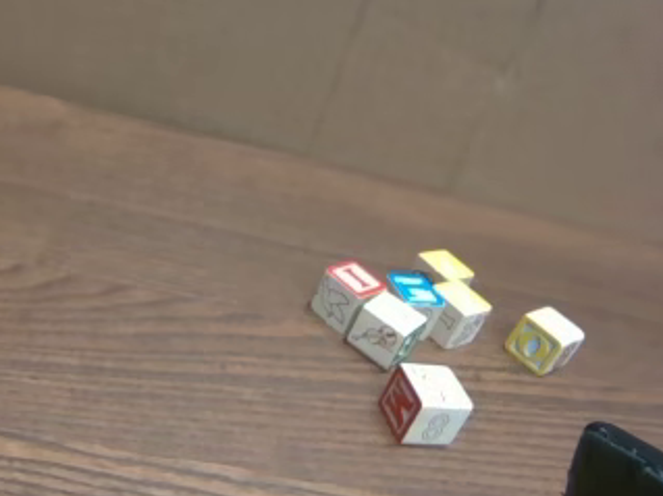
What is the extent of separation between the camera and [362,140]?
65.0 cm

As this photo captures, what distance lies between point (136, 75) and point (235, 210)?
17.4 cm

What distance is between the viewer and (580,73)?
652 millimetres

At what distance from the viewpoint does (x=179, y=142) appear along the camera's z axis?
1.911 ft

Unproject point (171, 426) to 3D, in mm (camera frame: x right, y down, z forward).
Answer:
(-76, 85, 314)

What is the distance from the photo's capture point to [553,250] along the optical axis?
665 mm

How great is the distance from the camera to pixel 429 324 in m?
0.442

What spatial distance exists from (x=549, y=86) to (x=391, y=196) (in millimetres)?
175

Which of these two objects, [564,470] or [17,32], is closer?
[564,470]

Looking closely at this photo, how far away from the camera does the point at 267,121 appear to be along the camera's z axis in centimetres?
62.3

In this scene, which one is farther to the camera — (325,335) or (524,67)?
(524,67)

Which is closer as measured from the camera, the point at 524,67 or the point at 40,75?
the point at 40,75

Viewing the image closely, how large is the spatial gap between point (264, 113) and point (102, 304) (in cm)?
30.4

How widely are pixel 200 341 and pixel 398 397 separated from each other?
0.109 metres

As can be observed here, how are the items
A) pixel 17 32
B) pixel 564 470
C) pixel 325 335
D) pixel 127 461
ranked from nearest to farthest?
1. pixel 564 470
2. pixel 127 461
3. pixel 325 335
4. pixel 17 32

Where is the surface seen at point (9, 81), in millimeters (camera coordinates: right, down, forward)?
(-287, -149, 561)

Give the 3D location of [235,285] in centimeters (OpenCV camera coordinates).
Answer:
(-6.2, 2.4, 42.9)

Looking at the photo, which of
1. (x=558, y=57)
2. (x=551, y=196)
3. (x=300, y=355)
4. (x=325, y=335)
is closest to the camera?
(x=300, y=355)

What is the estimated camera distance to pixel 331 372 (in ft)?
1.290

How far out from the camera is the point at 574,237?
708 mm

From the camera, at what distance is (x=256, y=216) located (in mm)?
516

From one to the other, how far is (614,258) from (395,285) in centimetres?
34.0

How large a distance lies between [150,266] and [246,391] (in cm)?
11.0
